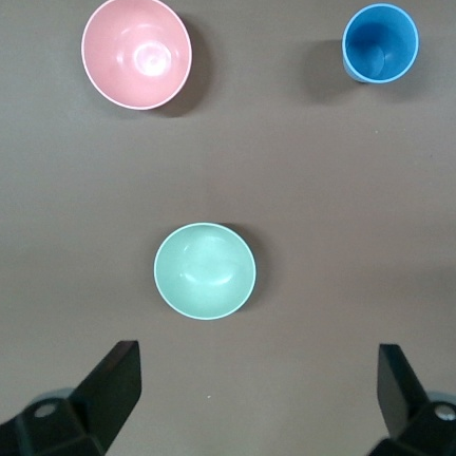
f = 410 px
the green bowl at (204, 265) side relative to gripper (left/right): left
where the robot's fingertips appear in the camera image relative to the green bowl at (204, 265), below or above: below
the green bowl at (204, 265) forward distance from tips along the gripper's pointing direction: 42.2 centimeters
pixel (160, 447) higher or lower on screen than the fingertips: lower
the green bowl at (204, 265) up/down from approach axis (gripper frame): 7.8 centimeters down
